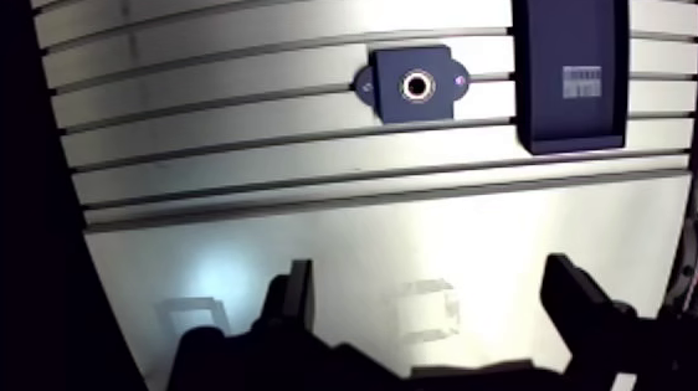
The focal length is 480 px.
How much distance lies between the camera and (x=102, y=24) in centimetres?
44.5

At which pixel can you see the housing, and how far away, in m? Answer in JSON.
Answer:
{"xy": [416, 85], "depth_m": 0.468}

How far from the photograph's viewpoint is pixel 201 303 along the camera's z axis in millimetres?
572

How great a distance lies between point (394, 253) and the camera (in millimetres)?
553

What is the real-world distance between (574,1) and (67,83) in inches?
22.49

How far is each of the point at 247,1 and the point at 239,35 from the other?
0.120 ft

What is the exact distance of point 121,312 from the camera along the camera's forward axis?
0.576 meters

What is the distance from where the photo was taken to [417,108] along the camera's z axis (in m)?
0.471

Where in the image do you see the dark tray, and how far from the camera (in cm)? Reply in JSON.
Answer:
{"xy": [554, 26], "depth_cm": 45.5}

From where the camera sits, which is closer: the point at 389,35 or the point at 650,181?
the point at 389,35

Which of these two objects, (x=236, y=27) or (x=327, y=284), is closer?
(x=236, y=27)

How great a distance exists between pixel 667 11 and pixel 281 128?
0.481m

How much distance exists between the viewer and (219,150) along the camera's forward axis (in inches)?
20.15

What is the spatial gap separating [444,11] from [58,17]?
0.422 m

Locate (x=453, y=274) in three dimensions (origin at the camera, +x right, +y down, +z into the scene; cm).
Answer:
(12.8, 9.7, 56.8)

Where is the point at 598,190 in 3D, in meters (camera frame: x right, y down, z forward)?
(0.304, -0.008, 0.526)

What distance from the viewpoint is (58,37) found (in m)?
0.447

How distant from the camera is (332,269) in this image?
55.8 cm

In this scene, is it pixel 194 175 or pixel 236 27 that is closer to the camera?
pixel 236 27
